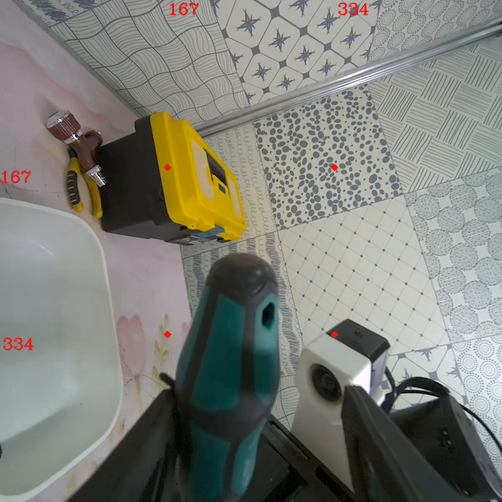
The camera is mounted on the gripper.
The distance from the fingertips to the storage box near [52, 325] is 367 mm.
